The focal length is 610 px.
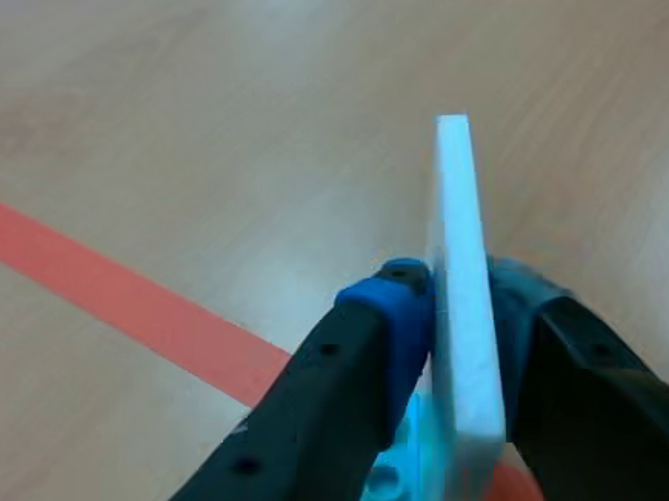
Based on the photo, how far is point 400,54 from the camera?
26.5 centimetres

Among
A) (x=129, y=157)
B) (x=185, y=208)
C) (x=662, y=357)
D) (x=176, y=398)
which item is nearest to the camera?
(x=662, y=357)

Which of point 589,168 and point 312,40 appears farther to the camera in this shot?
point 312,40

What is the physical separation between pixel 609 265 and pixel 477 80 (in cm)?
10.3

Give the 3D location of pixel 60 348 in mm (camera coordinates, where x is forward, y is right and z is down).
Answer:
(198, -85, 31)

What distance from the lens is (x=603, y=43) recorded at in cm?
24.7

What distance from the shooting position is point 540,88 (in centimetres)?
23.6

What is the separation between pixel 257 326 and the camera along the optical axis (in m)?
0.189

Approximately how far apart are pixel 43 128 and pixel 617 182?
23.5 centimetres

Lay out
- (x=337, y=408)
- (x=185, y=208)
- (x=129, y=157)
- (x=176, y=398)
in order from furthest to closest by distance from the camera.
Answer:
(x=129, y=157) > (x=185, y=208) > (x=176, y=398) > (x=337, y=408)

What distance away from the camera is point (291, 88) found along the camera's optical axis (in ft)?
0.861

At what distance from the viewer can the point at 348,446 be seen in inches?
3.29

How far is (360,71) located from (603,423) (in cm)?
21.3

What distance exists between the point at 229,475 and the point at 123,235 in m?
0.174

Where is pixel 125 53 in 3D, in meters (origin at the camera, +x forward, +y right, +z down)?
(0.302, -0.099, -0.095)

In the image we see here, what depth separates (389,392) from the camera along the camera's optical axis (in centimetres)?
10.2

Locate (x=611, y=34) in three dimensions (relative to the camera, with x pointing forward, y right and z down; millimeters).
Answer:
(250, 120, -94)

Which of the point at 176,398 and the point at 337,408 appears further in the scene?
the point at 176,398

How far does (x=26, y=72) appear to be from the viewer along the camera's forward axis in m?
0.305

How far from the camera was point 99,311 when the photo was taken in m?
0.204

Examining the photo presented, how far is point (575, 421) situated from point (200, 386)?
0.123m

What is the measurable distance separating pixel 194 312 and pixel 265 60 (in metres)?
0.134
